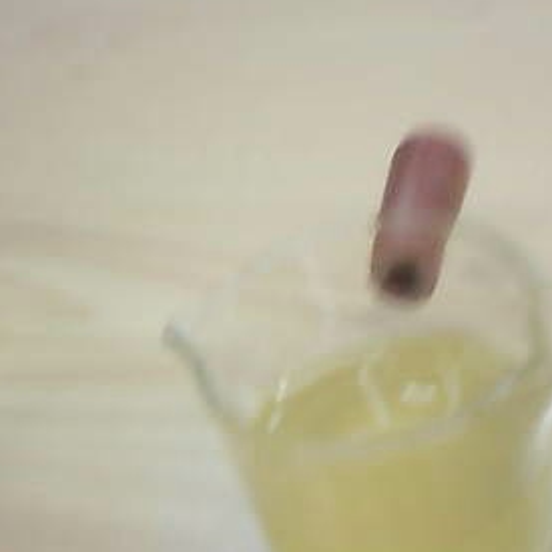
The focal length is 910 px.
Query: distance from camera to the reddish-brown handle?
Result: About 201 mm.
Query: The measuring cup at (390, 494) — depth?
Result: About 154 mm from the camera.
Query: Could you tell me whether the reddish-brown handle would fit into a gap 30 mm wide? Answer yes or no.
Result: Yes.
